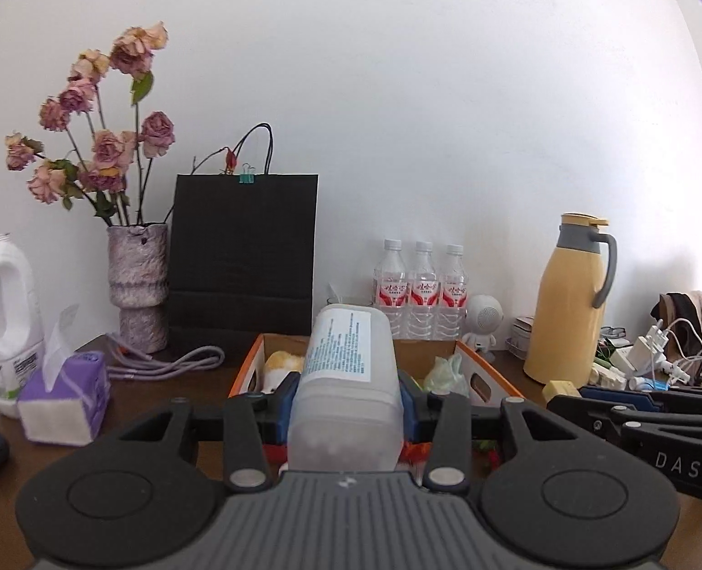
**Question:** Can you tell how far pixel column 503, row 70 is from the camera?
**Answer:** ~618 millimetres

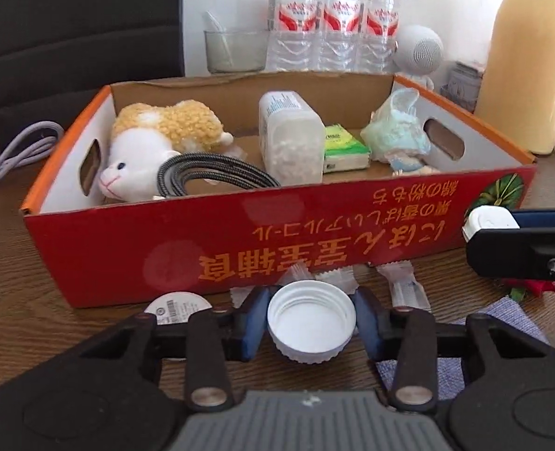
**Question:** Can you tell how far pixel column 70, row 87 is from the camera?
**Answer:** ~326 millimetres

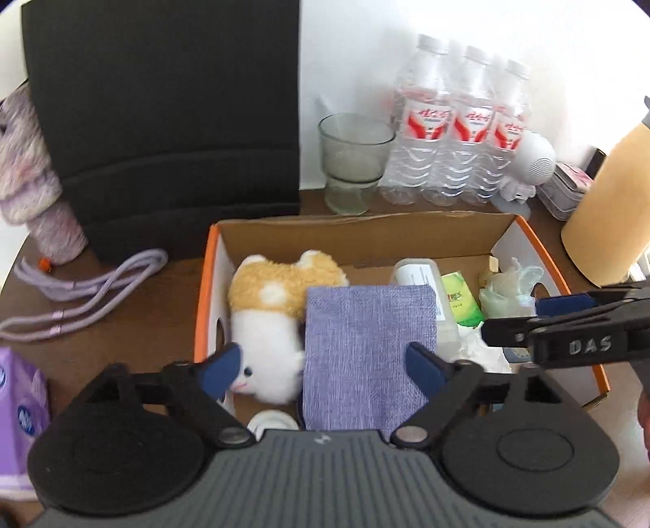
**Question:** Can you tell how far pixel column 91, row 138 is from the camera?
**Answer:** ~194 millimetres

